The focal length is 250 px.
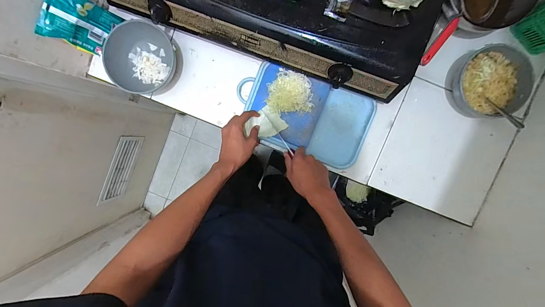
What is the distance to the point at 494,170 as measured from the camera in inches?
24.49

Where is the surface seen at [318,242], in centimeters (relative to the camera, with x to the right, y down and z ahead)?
(7.9, 15.3, 42.8)

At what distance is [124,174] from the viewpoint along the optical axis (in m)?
1.14

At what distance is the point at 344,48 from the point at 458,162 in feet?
1.38

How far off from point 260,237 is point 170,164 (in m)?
1.21

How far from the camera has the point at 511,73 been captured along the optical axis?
1.822 feet

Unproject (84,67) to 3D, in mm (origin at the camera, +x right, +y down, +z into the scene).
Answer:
(-473, -215, 624)

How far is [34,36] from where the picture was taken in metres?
0.48

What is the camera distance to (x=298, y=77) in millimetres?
575

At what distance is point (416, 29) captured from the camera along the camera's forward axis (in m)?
0.48

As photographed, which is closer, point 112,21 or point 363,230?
point 112,21

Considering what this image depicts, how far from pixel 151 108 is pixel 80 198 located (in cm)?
44.4

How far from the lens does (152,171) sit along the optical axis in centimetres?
141.6

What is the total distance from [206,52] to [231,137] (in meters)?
0.25

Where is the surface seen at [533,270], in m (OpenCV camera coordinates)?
(0.519, 0.233, 0.492)

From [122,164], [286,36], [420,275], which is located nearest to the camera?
[286,36]

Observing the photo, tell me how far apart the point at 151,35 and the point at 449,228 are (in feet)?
3.15

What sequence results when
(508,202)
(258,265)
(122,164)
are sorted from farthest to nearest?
(122,164) > (508,202) > (258,265)

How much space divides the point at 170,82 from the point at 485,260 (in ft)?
2.92

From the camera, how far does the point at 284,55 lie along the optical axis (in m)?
0.55

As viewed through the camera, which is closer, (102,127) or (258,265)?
(258,265)

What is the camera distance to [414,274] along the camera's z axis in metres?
0.85

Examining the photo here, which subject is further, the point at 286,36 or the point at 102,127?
the point at 102,127
